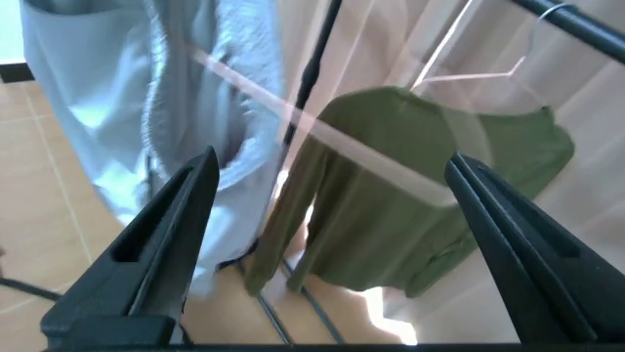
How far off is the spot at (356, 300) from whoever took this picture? 47.7 in, roughly.
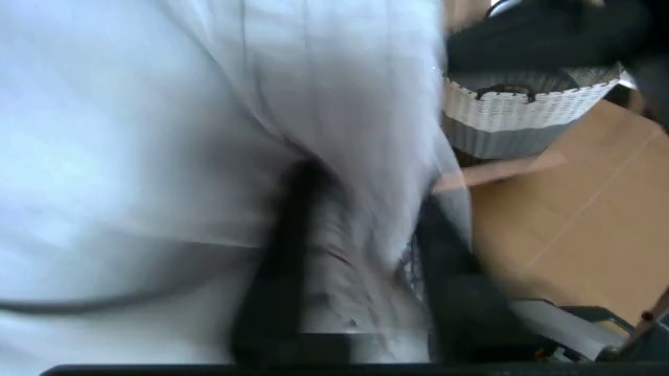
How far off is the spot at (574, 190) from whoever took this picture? 39.8 in, roughly.
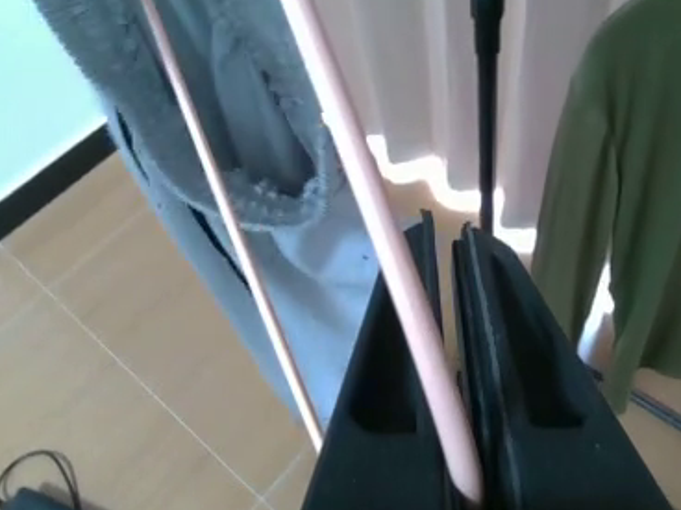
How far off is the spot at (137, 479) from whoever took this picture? 49.1 in, roughly.
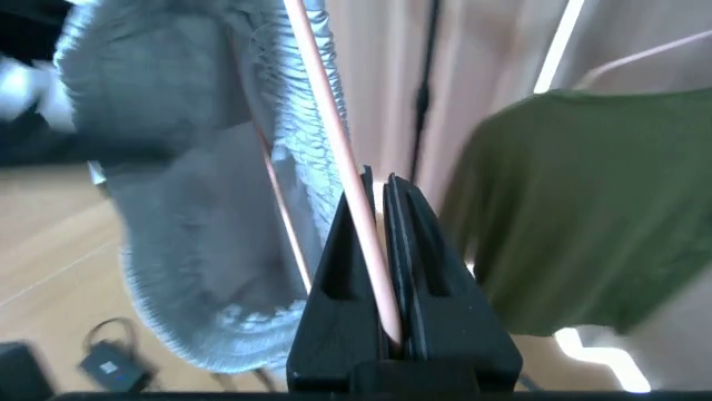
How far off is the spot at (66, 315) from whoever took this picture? 50.0 in, roughly.
